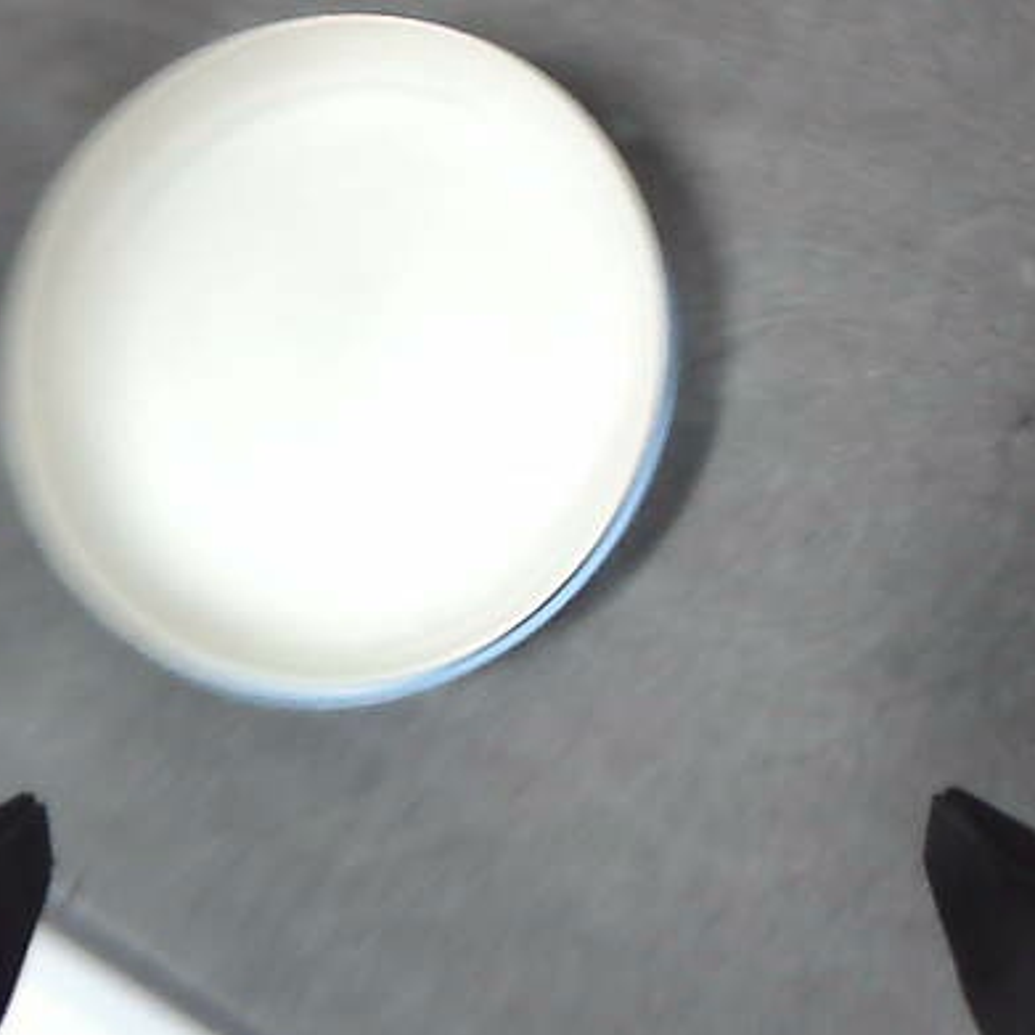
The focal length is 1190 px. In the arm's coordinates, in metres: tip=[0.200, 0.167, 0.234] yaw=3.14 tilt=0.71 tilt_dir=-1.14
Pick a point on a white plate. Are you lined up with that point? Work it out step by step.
White plate: at (340, 369)
Where the gripper would land if lowered straight down: (753, 853)
Error right in the image ≈ -0.116 m
Error up in the image ≈ 0.145 m
Image right, in the arm's axes = (cos(yaw), sin(yaw)) = (cos(3.14), sin(3.14)) = (-1.000, 0.002)
Image up, in the arm's axes = (-sin(yaw), cos(yaw)) = (-0.002, -1.000)
Move = error right × image right + error up × image up = -0.116 × (-1.000, 0.002) + 0.145 × (-0.002, -1.000) = (0.116, -0.145) m
New position = tip + move = (0.200, 0.167) + (0.116, -0.145) = (0.316, 0.022) m
Distance to move = √(0.116² + (-0.145)²) = 0.186 m
Lined up (within 0.02 m)? 0.186 ≥ 0.02, so no
